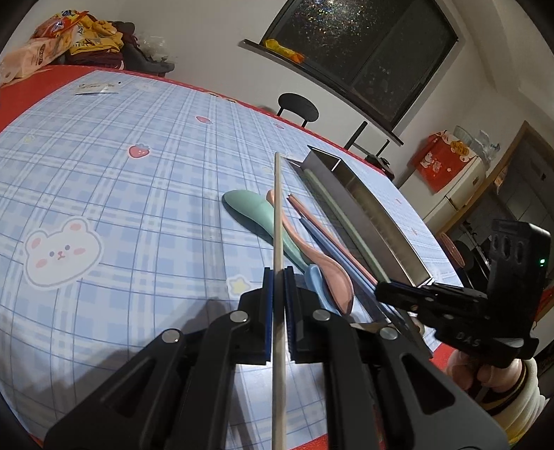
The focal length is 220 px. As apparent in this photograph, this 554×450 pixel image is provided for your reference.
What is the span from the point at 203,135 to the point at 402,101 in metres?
1.991

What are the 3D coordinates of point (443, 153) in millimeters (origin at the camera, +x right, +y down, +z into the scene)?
(1545, -655, 1487)

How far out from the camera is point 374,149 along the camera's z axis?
166.9cm

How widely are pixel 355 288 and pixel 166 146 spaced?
27.1 centimetres

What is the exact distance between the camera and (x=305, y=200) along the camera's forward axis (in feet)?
0.969

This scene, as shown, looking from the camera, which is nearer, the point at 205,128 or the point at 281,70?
the point at 205,128

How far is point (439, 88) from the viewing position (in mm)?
1251

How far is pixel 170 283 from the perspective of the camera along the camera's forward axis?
12.7cm

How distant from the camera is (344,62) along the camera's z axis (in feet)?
3.773

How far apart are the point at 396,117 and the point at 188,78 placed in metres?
1.739

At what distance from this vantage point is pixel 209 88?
3.311 ft

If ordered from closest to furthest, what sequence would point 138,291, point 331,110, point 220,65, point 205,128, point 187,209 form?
point 138,291, point 187,209, point 205,128, point 220,65, point 331,110

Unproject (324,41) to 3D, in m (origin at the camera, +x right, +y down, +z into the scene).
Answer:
(0.314, -1.195, 1.009)

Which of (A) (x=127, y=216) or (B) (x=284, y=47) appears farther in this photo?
(B) (x=284, y=47)

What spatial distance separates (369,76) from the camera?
126.4cm

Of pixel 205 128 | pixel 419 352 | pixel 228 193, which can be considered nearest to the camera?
pixel 419 352

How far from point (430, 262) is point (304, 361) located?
50.6 centimetres

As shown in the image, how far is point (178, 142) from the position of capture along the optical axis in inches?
9.38

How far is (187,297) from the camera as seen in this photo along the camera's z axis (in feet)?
0.417

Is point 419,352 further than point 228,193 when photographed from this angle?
No

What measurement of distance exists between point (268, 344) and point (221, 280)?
89 mm

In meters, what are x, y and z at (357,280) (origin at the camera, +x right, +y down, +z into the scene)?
(0.085, 0.058, 0.212)

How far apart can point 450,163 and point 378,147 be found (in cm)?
71.8
